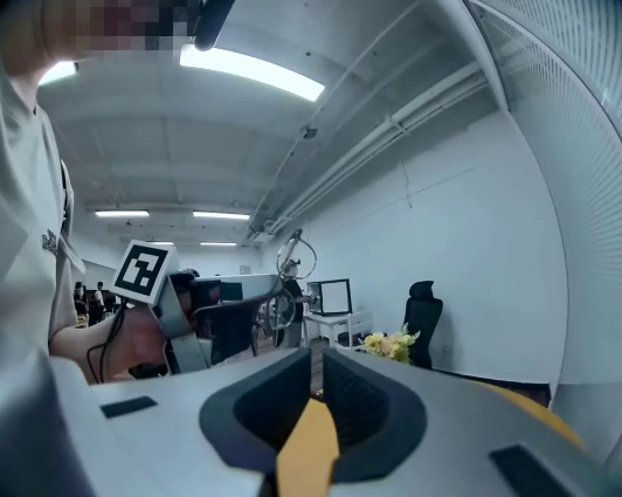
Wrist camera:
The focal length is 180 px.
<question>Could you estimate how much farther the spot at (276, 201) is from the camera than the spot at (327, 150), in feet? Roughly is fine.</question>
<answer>About 5 feet.</answer>
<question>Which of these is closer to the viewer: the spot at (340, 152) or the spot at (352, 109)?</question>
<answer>The spot at (352, 109).</answer>
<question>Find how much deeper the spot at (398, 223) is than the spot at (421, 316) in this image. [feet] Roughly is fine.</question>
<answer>About 2 feet.</answer>
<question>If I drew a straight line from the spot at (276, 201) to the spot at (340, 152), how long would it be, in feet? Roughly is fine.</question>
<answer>About 7 feet.</answer>
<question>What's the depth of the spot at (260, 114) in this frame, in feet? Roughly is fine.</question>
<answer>About 8 feet.</answer>
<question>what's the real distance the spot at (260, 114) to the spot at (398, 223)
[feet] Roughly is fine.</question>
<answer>About 8 feet.</answer>
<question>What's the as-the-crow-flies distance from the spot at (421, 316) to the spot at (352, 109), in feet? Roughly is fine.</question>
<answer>About 9 feet.</answer>
